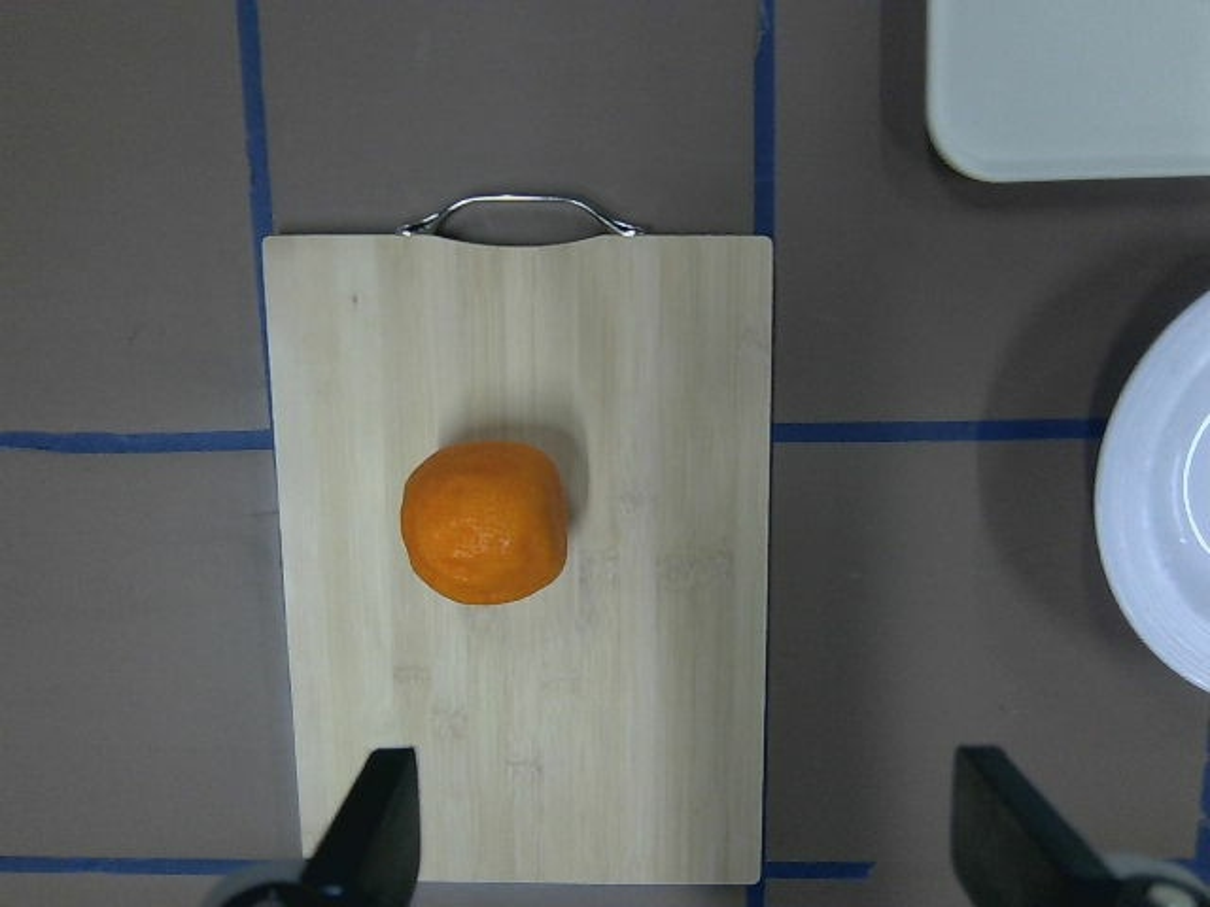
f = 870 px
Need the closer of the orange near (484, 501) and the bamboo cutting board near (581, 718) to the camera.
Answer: the orange
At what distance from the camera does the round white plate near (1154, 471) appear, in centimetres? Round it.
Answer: 37 centimetres
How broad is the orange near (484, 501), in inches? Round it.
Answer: 3 inches
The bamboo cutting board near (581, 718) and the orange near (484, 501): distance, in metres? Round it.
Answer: 0.14 metres
